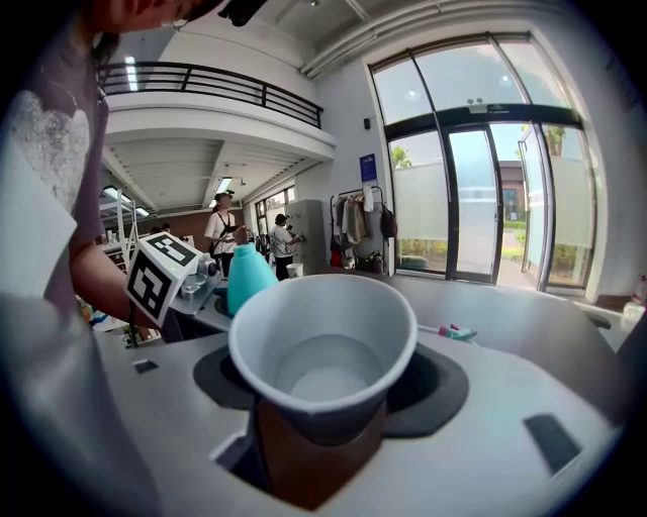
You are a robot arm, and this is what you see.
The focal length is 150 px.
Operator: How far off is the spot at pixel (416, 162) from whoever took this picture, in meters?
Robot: approx. 2.029 m
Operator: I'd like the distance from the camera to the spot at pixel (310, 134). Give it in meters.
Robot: approx. 2.256 m
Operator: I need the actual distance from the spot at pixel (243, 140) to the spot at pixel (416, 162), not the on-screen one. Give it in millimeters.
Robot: approx. 2665 mm
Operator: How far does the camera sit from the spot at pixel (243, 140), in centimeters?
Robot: approx. 175.3 cm
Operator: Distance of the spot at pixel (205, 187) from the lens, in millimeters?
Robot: approx. 3724 mm
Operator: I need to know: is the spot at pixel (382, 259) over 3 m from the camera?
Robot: no
